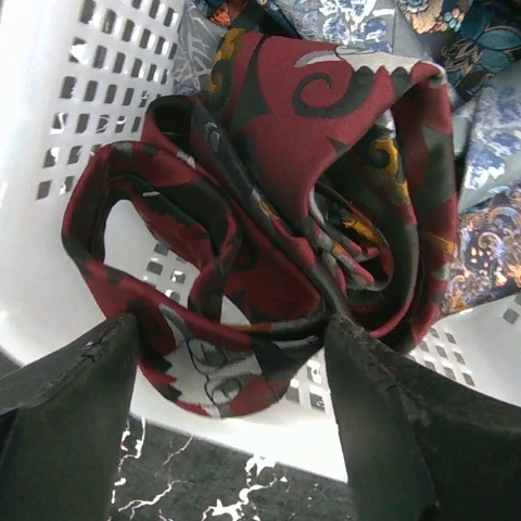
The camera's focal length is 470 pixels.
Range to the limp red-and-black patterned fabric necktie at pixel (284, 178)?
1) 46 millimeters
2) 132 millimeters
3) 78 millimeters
2
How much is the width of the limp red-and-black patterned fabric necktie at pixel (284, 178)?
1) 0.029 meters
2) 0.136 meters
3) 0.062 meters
2
